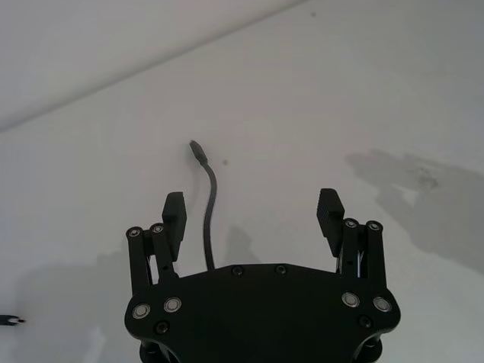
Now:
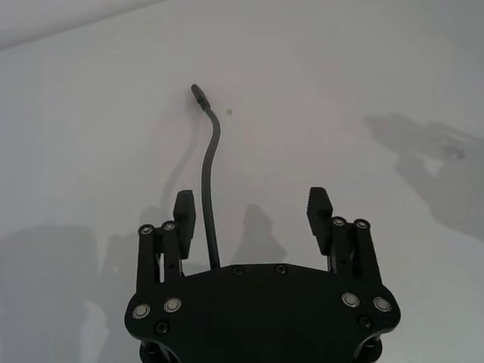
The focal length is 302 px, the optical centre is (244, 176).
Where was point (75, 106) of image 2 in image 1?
[84, 169]
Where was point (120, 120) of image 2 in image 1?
[125, 179]
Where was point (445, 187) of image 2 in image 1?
[424, 215]
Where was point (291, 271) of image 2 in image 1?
on the gripper
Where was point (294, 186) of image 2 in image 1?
[288, 227]
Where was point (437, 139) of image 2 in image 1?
[412, 170]
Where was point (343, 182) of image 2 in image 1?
hidden
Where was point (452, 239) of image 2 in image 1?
[434, 264]
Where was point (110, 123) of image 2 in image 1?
[117, 183]
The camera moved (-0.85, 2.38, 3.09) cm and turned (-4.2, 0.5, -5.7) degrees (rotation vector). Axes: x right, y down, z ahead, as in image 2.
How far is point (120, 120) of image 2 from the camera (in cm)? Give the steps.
Same point in image 1: (125, 179)
Lens distortion: small
Corrected for the turn = (125, 179) rotated by (4.2, -0.5, 5.7) degrees = (123, 145)
Shift in y = 145 − 120 = 25 px
Pixels from centre = 145 − 176 = -31 px
Depth = (focal length × move down − pixels from centre × move ahead) / shift = (302 × 2.38 − (-31) × 3.09) / 25 = (718.76 − (-95.79)) / 25 = 814.55 / 25 = 32.6 cm
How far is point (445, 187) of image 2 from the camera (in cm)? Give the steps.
Same point in image 1: (424, 215)
Lens distortion: small
Corrected for the turn = (424, 215) rotated by (4.2, -0.5, 5.7) degrees = (415, 210)
Shift in x = 415 − 445 = -30 px
Pixels from centre = 415 − 244 = 171 px
Depth = (focal length × move right − pixels from centre × move ahead) / shift = (302 × (-0.85) − 171 × 3.09) / (-30) = (-256.7 − 528.39) / (-30) = -785.09 / (-30) = 26.2 cm
